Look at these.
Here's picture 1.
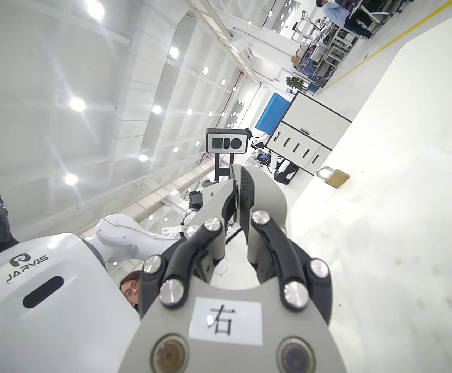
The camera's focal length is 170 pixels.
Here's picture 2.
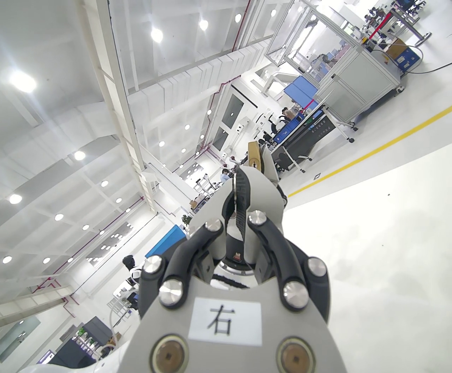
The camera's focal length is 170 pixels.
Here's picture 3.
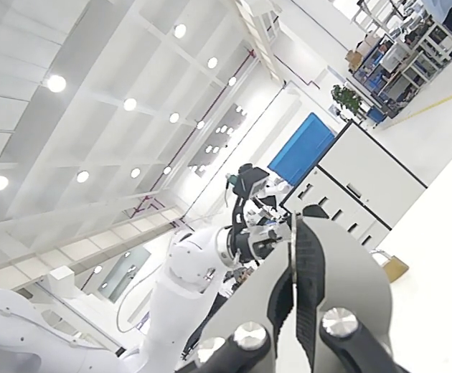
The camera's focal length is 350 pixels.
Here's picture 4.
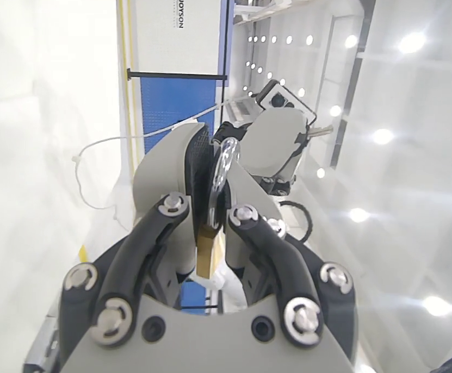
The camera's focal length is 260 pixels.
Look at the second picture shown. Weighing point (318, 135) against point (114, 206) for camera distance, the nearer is point (318, 135).
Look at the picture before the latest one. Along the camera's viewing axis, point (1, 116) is 3765 mm out.
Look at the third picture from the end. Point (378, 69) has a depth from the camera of 1821 mm.
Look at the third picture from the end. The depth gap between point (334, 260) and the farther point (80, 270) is 4813 mm.
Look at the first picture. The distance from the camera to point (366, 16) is 2619 mm.
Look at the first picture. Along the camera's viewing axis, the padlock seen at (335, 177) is 381 mm out.
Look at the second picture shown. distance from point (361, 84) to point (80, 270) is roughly 8314 mm
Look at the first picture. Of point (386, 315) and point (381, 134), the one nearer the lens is point (386, 315).
